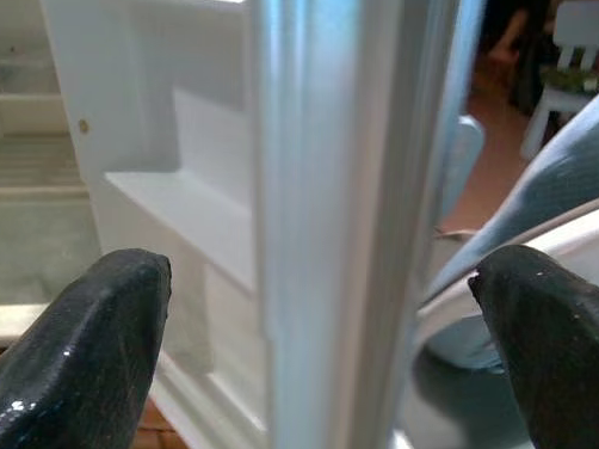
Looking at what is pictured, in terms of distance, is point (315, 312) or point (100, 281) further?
point (315, 312)

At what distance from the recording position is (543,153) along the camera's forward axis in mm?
330

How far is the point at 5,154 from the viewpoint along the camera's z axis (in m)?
0.876

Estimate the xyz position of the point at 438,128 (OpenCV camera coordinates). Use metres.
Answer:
(0.071, -0.049, 0.253)

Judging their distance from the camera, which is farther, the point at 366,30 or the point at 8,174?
the point at 8,174

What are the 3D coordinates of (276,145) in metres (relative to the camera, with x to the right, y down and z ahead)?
(-0.013, -0.042, 0.262)

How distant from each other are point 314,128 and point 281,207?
0.051m

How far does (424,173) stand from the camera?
0.266 m

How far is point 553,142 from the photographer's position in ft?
1.063

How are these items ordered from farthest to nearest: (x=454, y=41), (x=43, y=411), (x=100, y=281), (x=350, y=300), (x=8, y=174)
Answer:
(x=8, y=174), (x=350, y=300), (x=454, y=41), (x=100, y=281), (x=43, y=411)

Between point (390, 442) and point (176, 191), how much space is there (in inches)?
11.95

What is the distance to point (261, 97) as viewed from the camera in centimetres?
24.0

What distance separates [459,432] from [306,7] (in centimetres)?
42.5

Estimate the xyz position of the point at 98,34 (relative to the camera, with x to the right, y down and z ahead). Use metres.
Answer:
(-0.192, -0.181, 0.463)

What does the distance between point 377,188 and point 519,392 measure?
0.193 meters

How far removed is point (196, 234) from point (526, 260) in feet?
1.173

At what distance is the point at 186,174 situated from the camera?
498 mm

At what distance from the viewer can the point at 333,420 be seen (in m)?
0.394

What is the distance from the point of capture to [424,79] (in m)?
0.241

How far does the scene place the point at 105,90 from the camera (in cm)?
49.6

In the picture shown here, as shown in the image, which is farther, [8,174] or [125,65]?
[8,174]

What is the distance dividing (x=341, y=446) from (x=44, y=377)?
0.399 meters

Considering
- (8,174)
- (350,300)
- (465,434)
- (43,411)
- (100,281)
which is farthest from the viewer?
(8,174)
